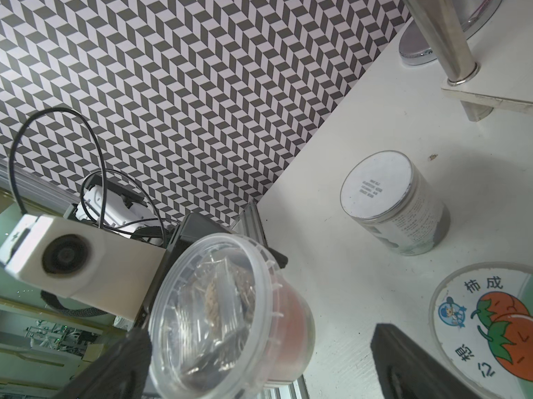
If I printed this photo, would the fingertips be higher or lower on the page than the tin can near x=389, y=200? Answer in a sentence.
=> In the photo, the fingertips appear lower than the tin can near x=389, y=200.
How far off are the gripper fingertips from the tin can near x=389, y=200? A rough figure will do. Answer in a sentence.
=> Measured from the fingertips, the tin can near x=389, y=200 is 20 centimetres away.
